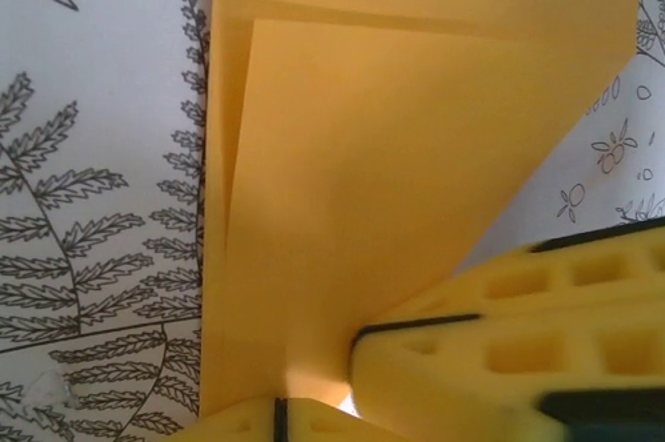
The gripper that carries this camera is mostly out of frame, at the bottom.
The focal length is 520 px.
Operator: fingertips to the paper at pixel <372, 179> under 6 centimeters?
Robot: yes
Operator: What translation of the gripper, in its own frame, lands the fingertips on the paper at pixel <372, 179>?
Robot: right: 1.5 centimeters, up: 4.2 centimeters and forward: 1.4 centimeters
